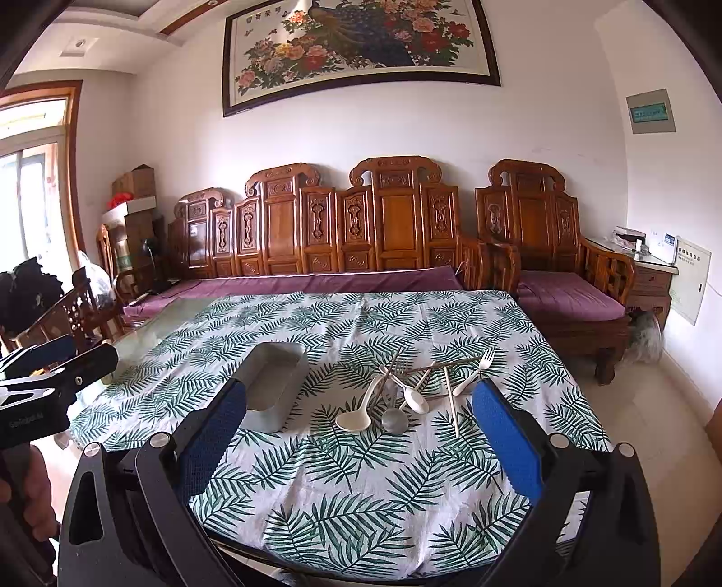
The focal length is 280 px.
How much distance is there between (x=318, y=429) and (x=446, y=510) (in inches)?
9.52

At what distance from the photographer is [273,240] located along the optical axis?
5.388 ft

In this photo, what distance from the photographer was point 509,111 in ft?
3.867

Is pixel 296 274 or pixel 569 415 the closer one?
pixel 569 415

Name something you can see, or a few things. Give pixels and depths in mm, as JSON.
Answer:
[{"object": "utensils", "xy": [406, 393], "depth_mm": 467}]

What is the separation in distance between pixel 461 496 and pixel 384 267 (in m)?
1.354

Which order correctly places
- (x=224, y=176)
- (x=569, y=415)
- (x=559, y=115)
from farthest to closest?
(x=224, y=176) → (x=559, y=115) → (x=569, y=415)

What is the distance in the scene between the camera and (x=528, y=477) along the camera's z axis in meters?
0.060

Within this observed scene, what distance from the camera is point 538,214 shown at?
1316 millimetres

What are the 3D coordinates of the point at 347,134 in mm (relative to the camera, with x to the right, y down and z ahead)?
(-72, -1002, 1421)

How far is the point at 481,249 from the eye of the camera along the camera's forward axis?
93.7 cm

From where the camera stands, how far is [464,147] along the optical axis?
4.381 ft

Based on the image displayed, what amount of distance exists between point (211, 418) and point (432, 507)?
32.3 cm

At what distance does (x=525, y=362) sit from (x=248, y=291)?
1.319 meters

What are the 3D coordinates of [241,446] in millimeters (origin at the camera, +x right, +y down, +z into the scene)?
(-194, 232, 384)

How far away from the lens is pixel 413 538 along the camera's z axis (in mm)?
236

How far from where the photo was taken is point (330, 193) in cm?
153.0
